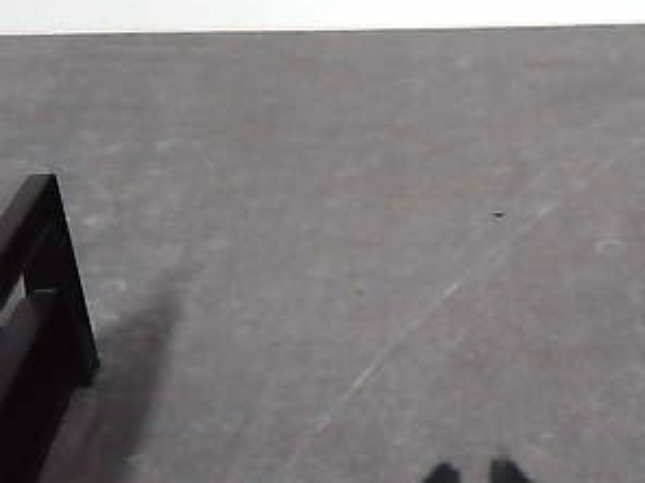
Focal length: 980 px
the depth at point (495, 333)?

0.376 m

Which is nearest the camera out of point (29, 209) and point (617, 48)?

point (29, 209)

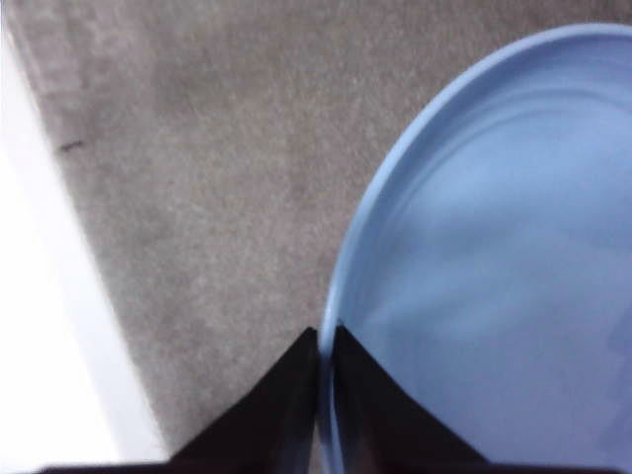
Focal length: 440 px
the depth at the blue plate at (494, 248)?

0.165 m

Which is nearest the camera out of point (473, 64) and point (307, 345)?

point (307, 345)

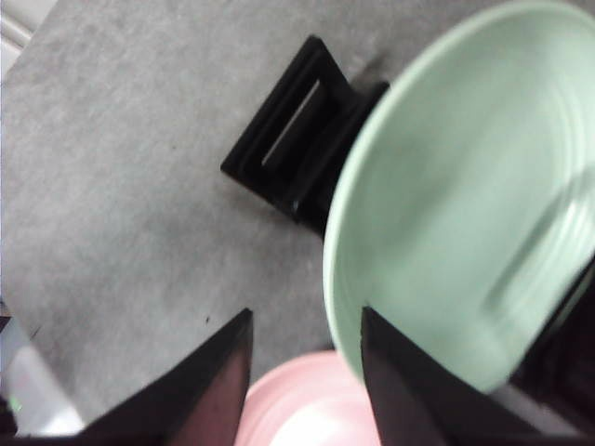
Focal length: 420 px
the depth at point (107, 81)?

0.496 m

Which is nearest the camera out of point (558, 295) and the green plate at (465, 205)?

the green plate at (465, 205)

